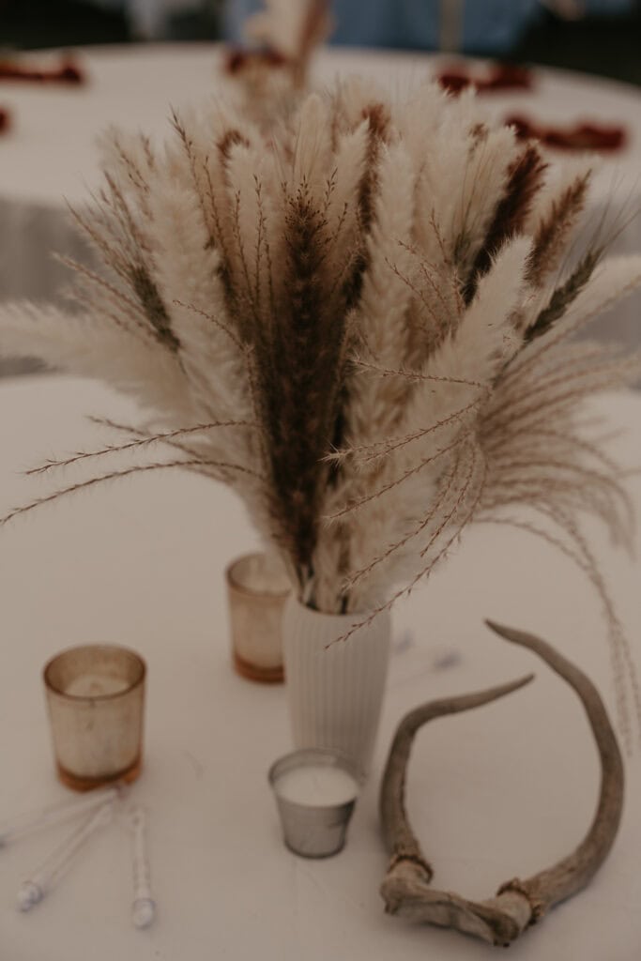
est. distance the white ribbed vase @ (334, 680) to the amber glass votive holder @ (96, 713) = 0.17 meters
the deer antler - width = 0.19 meters
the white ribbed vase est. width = 0.07 meters
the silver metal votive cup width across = 0.05 meters
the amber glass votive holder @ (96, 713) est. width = 0.06 meters
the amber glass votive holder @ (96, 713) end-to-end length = 0.10 meters
